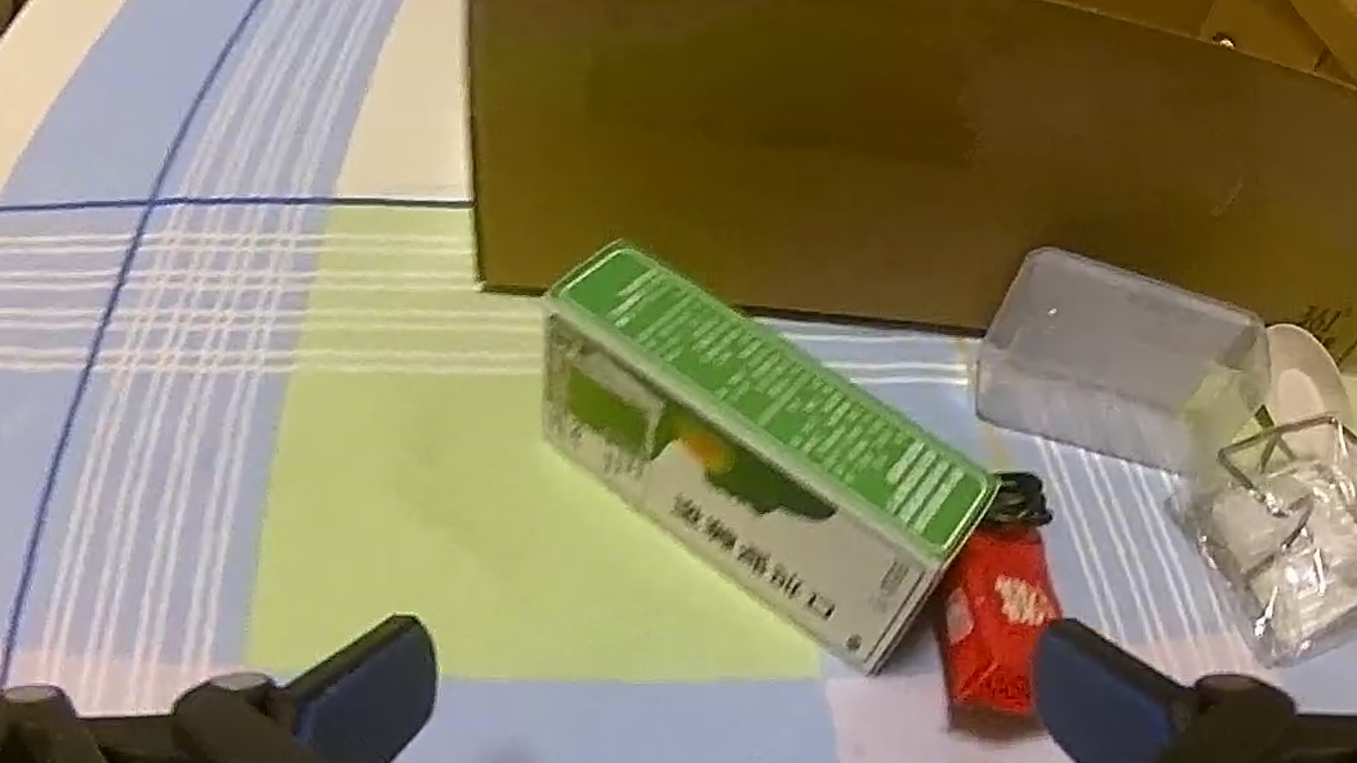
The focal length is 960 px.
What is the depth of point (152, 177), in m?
0.305
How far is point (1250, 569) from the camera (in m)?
0.270
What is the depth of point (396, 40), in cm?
37.4
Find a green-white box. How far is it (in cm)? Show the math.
Position in the image: (828, 505)
Edge pixels: (546, 320), (938, 579)
Apparent span = √((938 - 546)² + (579 - 320)²) = 470 px
Physical span ≈ 11.1 cm
Distance from the camera = focal length · physical span / apparent span = 960 · 11.1 / 470 = 22.7 cm
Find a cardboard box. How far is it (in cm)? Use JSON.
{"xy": [1094, 45], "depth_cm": 22.4}
